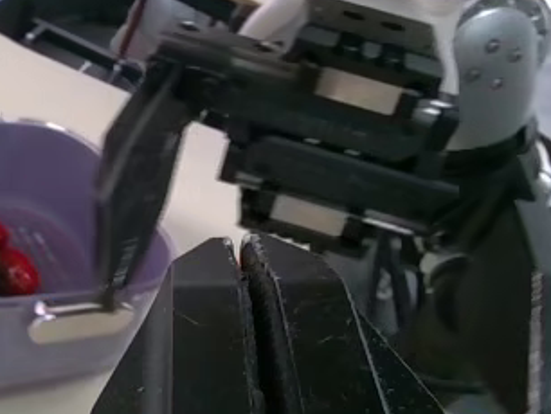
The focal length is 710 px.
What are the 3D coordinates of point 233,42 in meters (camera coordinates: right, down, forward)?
(-0.010, -0.038, 0.166)

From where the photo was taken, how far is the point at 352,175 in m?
0.170

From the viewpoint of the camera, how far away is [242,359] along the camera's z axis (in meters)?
0.067

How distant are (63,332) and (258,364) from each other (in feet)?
0.832

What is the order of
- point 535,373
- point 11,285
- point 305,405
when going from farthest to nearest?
point 11,285 > point 535,373 > point 305,405

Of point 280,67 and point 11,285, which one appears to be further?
point 11,285

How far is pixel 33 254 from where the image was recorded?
1.349 feet

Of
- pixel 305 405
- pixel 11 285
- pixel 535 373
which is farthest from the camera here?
pixel 11 285

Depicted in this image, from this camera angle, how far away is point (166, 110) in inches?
6.35

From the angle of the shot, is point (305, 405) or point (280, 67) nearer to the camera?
point (305, 405)

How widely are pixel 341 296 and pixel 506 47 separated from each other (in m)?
0.197

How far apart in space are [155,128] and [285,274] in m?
0.092

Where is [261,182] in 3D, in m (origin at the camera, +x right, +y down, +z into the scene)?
(-0.004, -0.006, 0.174)

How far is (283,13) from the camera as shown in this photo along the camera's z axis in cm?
17.2

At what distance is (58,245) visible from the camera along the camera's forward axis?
0.421 meters

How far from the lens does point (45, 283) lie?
39.9 centimetres

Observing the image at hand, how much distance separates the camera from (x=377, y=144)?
165 mm

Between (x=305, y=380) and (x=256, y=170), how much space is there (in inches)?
4.35

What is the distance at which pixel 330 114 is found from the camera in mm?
162

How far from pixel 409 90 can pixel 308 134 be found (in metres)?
0.024

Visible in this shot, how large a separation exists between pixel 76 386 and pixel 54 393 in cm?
1.3

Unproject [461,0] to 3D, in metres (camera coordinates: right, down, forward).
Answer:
(0.042, -0.048, 0.171)
